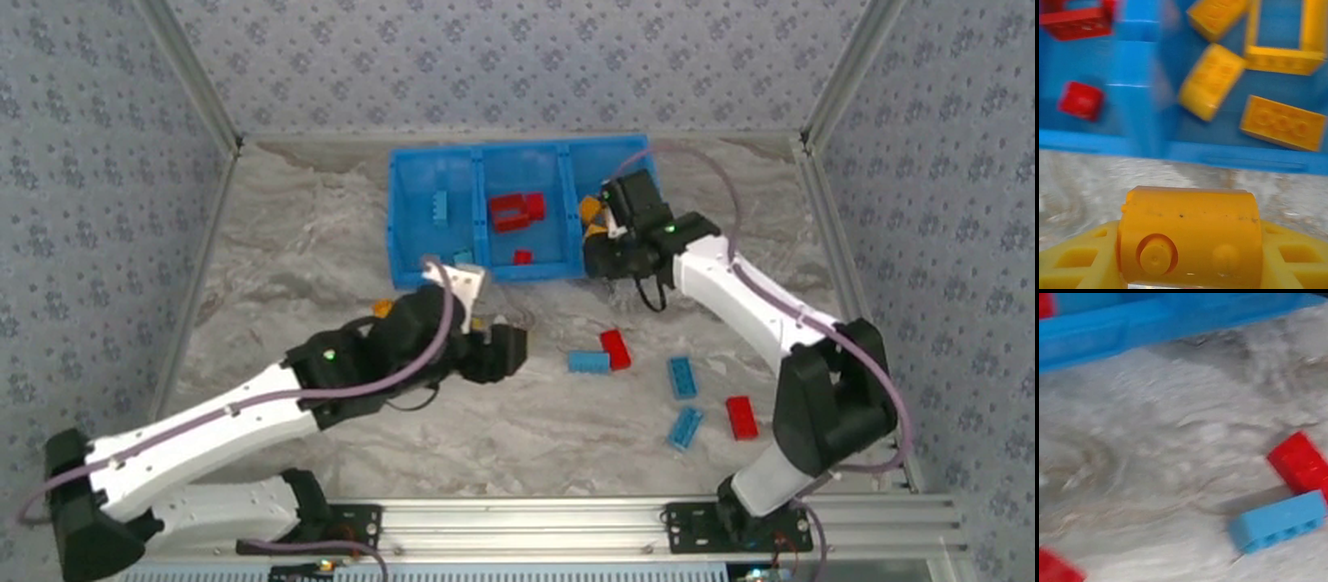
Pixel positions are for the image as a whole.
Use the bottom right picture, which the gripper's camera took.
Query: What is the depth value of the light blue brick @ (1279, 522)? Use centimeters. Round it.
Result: Roughly 31 cm.
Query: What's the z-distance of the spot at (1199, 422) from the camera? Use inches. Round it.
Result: It's 14 in away.
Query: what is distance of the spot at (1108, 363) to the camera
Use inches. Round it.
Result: It's roughly 15 in from the lens.
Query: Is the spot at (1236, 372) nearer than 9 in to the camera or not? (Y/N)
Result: N
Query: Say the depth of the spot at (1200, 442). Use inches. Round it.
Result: Its depth is about 14 in.
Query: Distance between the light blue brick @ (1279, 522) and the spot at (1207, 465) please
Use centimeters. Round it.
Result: They're about 7 cm apart.
